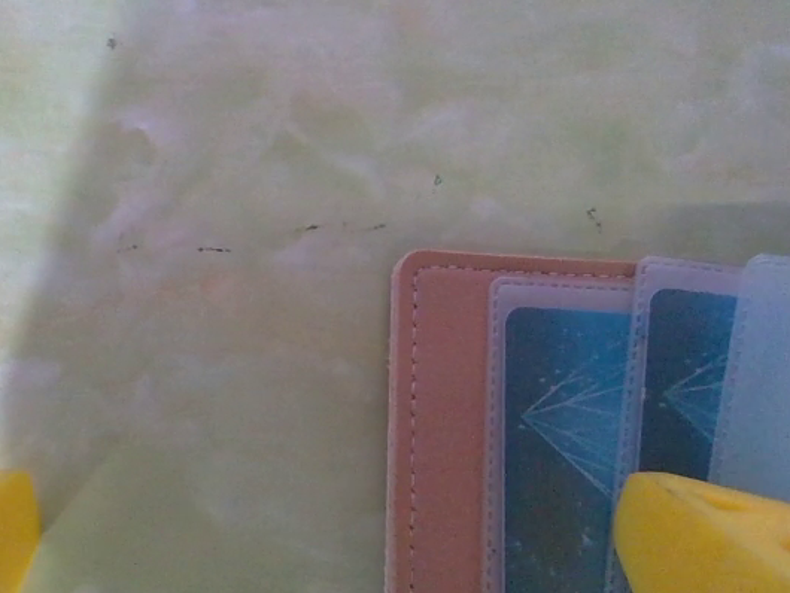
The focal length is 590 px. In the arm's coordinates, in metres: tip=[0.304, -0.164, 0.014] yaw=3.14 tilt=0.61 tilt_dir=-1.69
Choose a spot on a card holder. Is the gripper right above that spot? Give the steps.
Card holder: pixel (435, 432)
Going straight down, the gripper lands at: (324, 461)
Gap right in the picture ≈ 0.019 m
Gap up in the picture ≈ 0.004 m
Picture right, in the arm's axes = (cos(yaw), sin(yaw)) = (cos(3.14), sin(3.14)) = (-1.000, 0.002)
Picture up, in the arm's axes = (-sin(yaw), cos(yaw)) = (-0.002, -1.000)
Move = gap right × picture right + gap up × picture up = 0.019 × (-1.000, 0.002) + 0.004 × (-0.002, -1.000) = (-0.019, -0.004) m
New position = tip + move = (0.304, -0.164) + (-0.019, -0.004) = (0.285, -0.168) m
Length of the move = √((-0.019)² + (-0.004)²) = 0.019 m
Lined up (within 0.02 m)? 0.019 < 0.02, so yes
